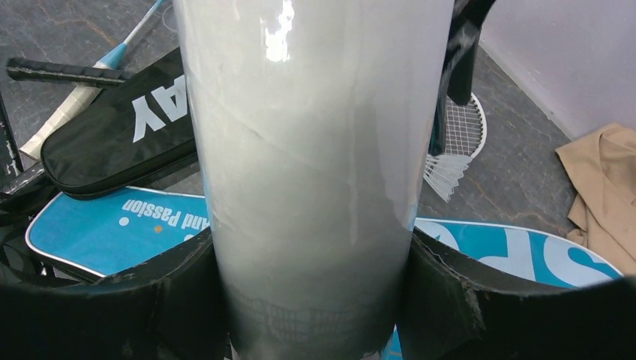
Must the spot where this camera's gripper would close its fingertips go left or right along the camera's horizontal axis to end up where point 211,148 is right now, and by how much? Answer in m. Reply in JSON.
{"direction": "left", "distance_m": 0.023}

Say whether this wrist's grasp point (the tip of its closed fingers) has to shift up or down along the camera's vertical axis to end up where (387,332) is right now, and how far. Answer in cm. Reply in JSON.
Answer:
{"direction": "down", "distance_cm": 3.2}

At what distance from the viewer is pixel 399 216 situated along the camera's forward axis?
0.267 feet

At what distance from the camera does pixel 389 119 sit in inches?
2.63

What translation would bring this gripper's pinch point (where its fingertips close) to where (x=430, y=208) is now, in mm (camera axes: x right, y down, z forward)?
(154, 19, 284)

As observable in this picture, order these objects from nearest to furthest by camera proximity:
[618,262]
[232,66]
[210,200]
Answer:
1. [232,66]
2. [210,200]
3. [618,262]

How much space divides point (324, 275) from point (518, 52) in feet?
1.993

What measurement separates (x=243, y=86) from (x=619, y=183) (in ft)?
1.802

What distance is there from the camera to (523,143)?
48.2cm

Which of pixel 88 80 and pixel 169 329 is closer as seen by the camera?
pixel 169 329

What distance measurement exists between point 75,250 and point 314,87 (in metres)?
0.398

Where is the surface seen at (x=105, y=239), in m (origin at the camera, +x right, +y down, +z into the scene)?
(-0.235, 0.065, 0.358)

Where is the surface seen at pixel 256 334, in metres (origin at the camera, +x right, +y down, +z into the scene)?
(-0.017, 0.045, 0.094)

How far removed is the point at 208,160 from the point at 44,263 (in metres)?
0.391

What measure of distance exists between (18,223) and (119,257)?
151 mm

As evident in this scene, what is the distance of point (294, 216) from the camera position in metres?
0.072

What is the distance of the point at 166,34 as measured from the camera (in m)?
0.521

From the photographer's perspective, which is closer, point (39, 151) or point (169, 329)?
point (169, 329)

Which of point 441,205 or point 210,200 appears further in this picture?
point 441,205

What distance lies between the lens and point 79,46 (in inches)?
19.77

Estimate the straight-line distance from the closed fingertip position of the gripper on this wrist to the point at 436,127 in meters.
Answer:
0.169

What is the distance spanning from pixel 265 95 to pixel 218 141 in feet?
0.056

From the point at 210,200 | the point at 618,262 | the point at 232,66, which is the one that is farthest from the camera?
the point at 618,262

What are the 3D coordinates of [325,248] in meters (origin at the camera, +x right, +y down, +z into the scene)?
(0.002, 0.016, 0.076)

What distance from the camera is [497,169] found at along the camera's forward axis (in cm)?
46.3

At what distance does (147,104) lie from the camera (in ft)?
1.362

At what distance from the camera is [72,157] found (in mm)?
379
